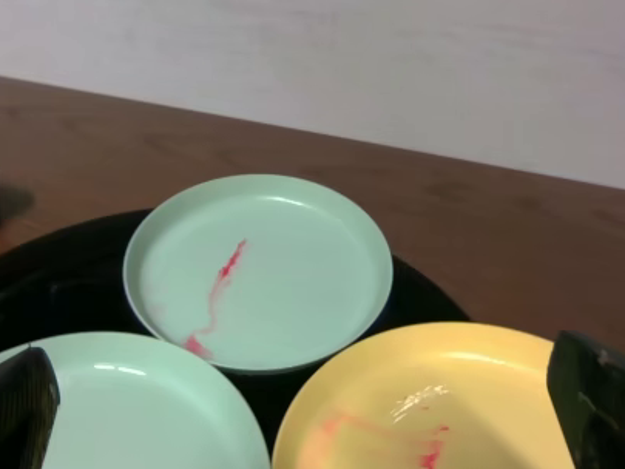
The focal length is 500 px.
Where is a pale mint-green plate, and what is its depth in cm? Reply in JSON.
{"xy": [258, 256], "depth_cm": 36.8}
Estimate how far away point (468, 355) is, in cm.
29.4
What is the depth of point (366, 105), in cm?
57.7
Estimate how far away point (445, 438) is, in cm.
26.2
